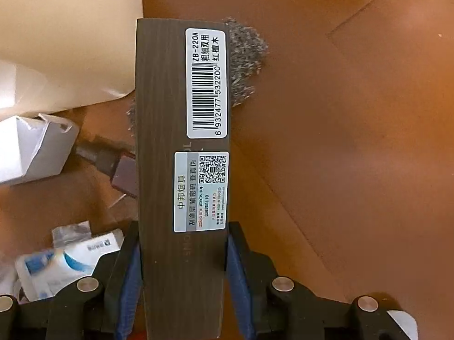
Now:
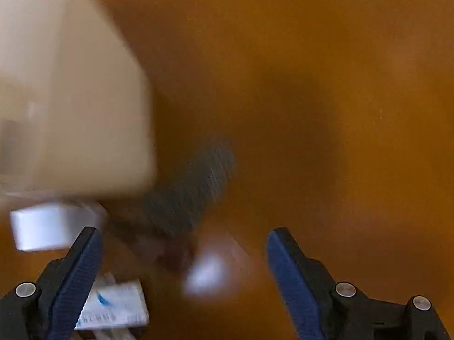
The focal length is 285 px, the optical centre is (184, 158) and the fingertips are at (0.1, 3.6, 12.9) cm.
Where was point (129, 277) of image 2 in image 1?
[108, 225]
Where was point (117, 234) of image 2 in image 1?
[90, 159]
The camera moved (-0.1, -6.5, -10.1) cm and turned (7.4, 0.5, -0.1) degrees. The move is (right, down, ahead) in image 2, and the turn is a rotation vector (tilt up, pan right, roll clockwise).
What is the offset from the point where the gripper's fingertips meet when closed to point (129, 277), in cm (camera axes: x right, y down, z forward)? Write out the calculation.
In image 1: (108, 225)
Lens distortion: too large to triangulate
Estimated depth ≈ 35.5 cm
Right of the camera ≈ -7.4 cm
Down from the camera ≈ 16.1 cm
From the fingertips = (right, down, depth) − fingertips = (-7.4, 16.1, 35.5) − (0.1, 3.6, 12.9) = (-7.5, 12.5, 22.6) cm
Between the fingers? no
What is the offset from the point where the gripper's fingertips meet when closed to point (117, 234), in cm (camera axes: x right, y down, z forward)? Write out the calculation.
In image 1: (90, 159)
Lens distortion: too large to triangulate
Estimated depth ≈ 36.5 cm
Right of the camera ≈ -9.1 cm
Down from the camera ≈ 10.2 cm
From the fingertips = (right, down, depth) − fingertips = (-9.1, 10.2, 36.5) − (0.1, 3.6, 12.9) = (-9.2, 6.6, 23.6) cm
Between the fingers? no
